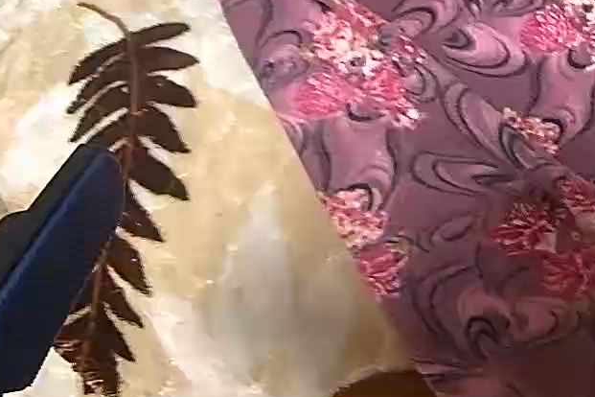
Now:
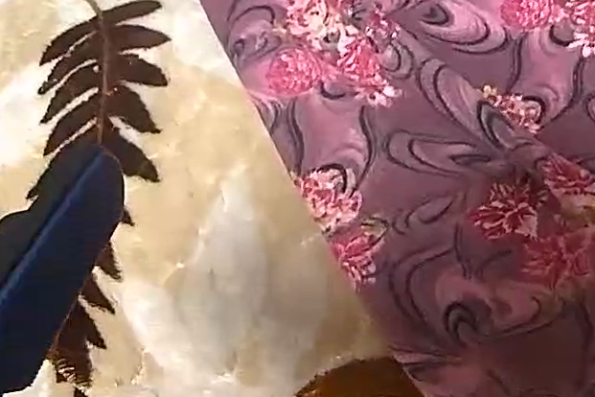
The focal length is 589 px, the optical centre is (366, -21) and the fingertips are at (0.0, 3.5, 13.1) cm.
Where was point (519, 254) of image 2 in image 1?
[538, 269]
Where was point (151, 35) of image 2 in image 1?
[180, 57]
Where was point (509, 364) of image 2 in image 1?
[527, 376]
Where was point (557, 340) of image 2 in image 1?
[573, 352]
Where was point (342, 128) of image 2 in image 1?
[368, 150]
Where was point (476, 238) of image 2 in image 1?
[497, 254]
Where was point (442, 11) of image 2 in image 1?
[463, 36]
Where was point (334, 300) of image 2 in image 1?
[359, 315]
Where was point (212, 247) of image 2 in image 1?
[240, 264]
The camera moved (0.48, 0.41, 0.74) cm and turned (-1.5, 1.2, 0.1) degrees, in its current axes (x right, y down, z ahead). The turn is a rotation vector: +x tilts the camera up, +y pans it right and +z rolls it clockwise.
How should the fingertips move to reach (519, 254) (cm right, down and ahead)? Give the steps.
Match in image 1: (538, 269)
Lens distortion: too large to triangulate
Depth ≈ 17.1 cm
Right of the camera ≈ 4.9 cm
Down from the camera ≈ 8.9 cm
Offset = (right, down, depth) − fingertips = (4.9, 8.9, 17.1) − (0.0, 3.5, 13.1) = (4.9, 5.4, 4.0) cm
Between the fingers? no
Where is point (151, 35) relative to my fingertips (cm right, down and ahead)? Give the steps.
Match in image 1: (180, 57)
Lens distortion: too large to triangulate
Depth ≈ 24.1 cm
Right of the camera ≈ -9.3 cm
Down from the camera ≈ 2.4 cm
Offset = (right, down, depth) − fingertips = (-9.3, 2.4, 24.1) − (0.0, 3.5, 13.1) = (-9.3, -1.1, 11.0) cm
Between the fingers? no
